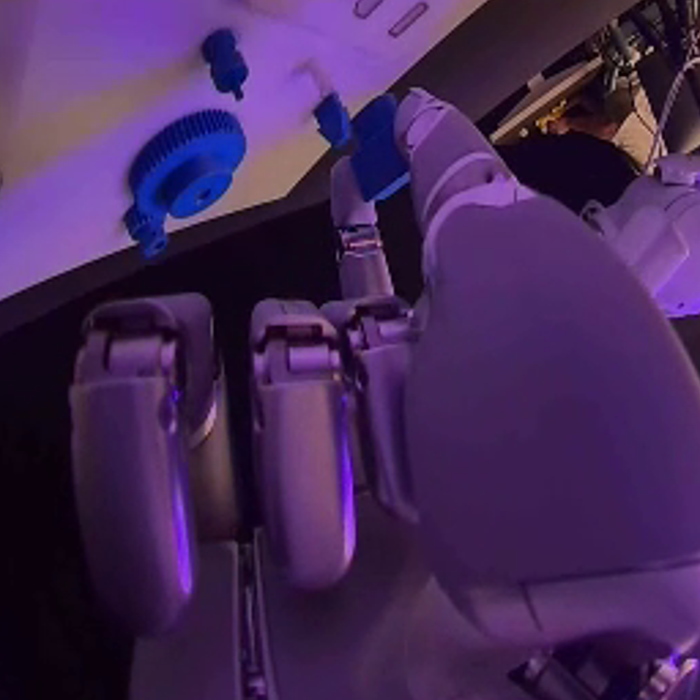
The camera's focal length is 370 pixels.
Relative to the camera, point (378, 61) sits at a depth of 20.6 cm.
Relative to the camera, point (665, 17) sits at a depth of 41.1 cm.
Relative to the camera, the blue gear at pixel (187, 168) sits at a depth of 16.4 cm.
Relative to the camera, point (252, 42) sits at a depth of 13.2 cm.
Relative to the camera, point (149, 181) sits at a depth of 15.7 cm.
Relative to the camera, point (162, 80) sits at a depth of 12.2 cm.
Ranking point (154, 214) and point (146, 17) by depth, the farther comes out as point (154, 214).
